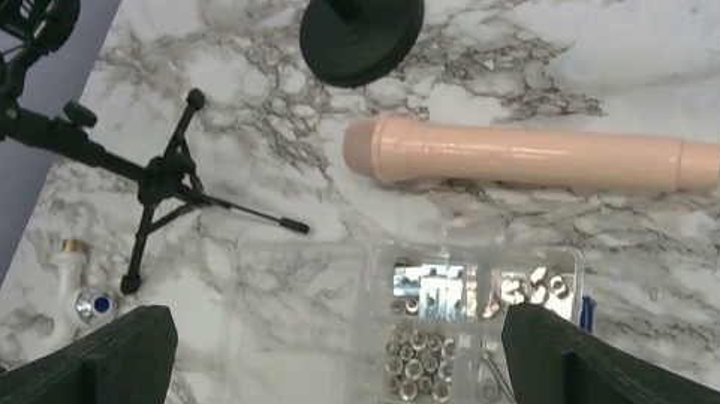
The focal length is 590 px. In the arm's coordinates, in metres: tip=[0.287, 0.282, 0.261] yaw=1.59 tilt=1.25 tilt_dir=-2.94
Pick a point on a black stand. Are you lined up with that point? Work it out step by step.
Black stand: at (362, 21)
Where the gripper would land if lowered straight down: (543, 388)
Gap right in the picture ≈ -0.103 m
Gap up in the picture ≈ 0.285 m
Picture right, in the arm's axes = (cos(yaw), sin(yaw)) = (cos(1.59), sin(1.59)) = (-0.019, 1.000)
Picture up, in the arm's axes = (-sin(yaw), cos(yaw)) = (-1.000, -0.019)
Move = gap right · picture right + gap up · picture up = -0.103 · (-0.019, 1.000) + 0.285 · (-1.000, -0.019) = (-0.283, -0.108) m
New position = tip + move = (0.287, 0.282) + (-0.283, -0.108) = (0.004, 0.174) m
Length of the move = √((-0.283)² + (-0.108)²) = 0.303 m
Lined up (within 0.02 m)? 0.303 ≥ 0.02, so no
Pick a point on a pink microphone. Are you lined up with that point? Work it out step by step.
Pink microphone: at (389, 148)
Where the gripper would land if lowered straight down: (543, 388)
Gap right in the picture ≈ -0.073 m
Gap up in the picture ≈ 0.155 m
Picture right, in the arm's axes = (cos(yaw), sin(yaw)) = (cos(1.59), sin(1.59)) = (-0.019, 1.000)
Picture up, in the arm's axes = (-sin(yaw), cos(yaw)) = (-1.000, -0.019)
Move = gap right · picture right + gap up · picture up = -0.073 · (-0.019, 1.000) + 0.155 · (-1.000, -0.019) = (-0.154, -0.076) m
New position = tip + move = (0.287, 0.282) + (-0.154, -0.076) = (0.133, 0.206) m
Length of the move = √((-0.154)² + (-0.076)²) = 0.172 m
Lined up (within 0.02 m)? 0.172 ≥ 0.02, so no
